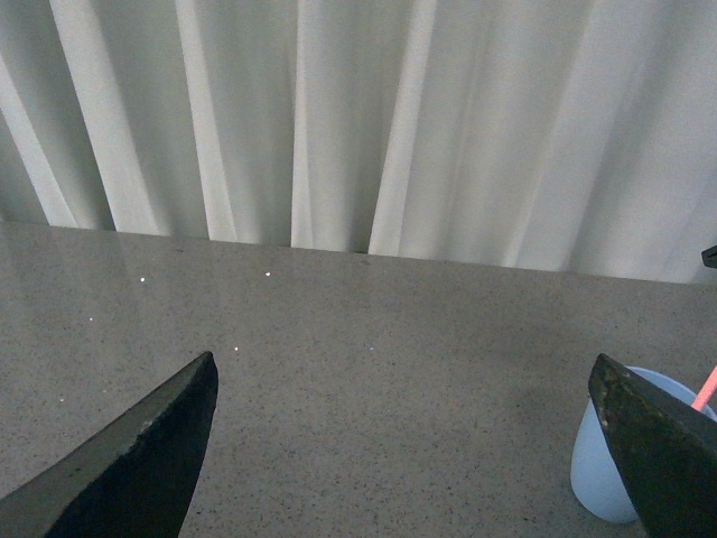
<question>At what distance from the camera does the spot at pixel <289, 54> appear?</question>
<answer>About 0.560 metres.</answer>
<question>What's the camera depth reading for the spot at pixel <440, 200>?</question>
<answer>About 0.616 metres.</answer>
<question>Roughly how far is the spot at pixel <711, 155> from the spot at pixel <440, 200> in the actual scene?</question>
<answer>About 0.323 metres.</answer>
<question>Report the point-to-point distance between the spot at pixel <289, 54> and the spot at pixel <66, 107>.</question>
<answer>About 0.346 metres.</answer>
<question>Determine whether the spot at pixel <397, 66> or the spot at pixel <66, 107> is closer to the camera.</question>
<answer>The spot at pixel <397, 66>.</answer>
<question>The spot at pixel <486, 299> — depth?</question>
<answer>About 0.590 metres.</answer>
